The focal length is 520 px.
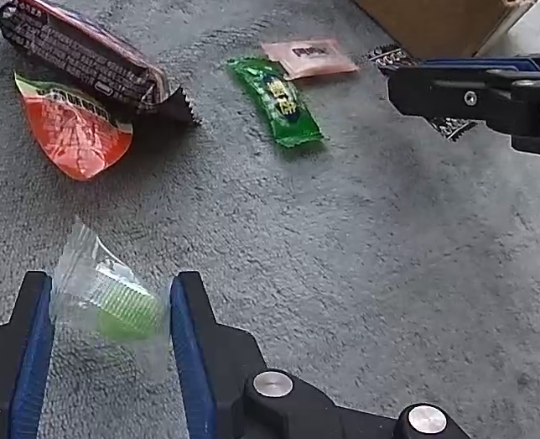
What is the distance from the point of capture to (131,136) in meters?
0.152

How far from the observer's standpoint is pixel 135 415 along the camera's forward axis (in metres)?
0.130

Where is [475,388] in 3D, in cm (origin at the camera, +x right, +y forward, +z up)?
(8.4, 18.5, -6.6)

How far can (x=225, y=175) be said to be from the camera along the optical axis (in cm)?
17.7

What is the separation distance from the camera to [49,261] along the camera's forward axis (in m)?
0.137

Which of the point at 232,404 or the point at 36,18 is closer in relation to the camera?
the point at 232,404

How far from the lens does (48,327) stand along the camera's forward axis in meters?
0.101

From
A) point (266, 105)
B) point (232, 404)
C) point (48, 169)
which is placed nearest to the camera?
point (232, 404)

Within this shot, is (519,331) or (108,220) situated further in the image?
(519,331)

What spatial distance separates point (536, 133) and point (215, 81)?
121 mm

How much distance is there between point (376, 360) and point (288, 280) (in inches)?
1.65

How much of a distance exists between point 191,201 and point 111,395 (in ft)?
0.221

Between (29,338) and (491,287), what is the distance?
0.624ft

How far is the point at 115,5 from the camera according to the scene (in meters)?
0.192

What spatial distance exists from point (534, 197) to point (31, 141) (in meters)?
0.249

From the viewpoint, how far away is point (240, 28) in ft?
0.695

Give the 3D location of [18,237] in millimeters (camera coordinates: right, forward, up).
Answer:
(-71, 135, -6)

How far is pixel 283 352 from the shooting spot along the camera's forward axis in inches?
6.18

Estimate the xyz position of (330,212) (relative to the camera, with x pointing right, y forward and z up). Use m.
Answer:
(0.023, 0.190, 0.002)

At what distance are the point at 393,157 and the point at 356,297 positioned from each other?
70mm

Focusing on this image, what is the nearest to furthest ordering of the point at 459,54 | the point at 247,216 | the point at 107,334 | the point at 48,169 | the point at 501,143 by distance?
the point at 107,334
the point at 48,169
the point at 247,216
the point at 459,54
the point at 501,143

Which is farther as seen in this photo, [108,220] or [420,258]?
[420,258]

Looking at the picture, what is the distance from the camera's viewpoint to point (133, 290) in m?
0.125
